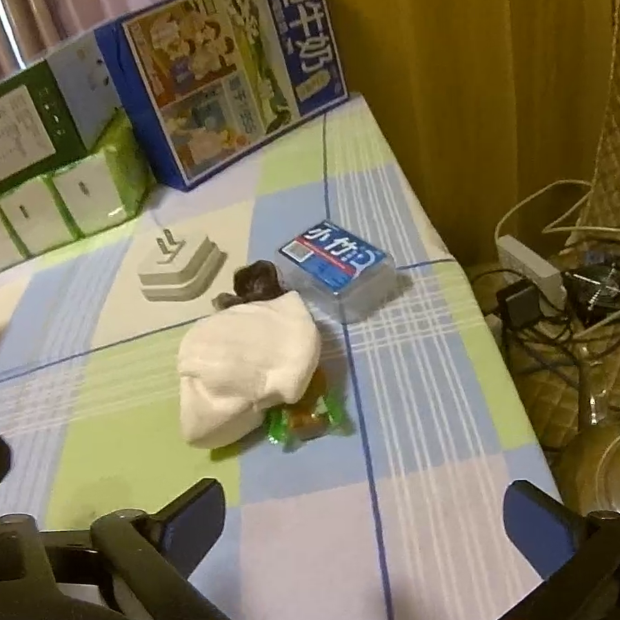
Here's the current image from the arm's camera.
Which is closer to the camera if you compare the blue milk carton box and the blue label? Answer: The blue label
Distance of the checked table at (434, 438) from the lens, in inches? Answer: 11.3 inches
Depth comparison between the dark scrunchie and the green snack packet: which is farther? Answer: The dark scrunchie
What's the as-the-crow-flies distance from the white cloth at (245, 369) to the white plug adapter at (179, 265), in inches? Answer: 6.6 inches
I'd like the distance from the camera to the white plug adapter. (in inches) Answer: 16.1 inches
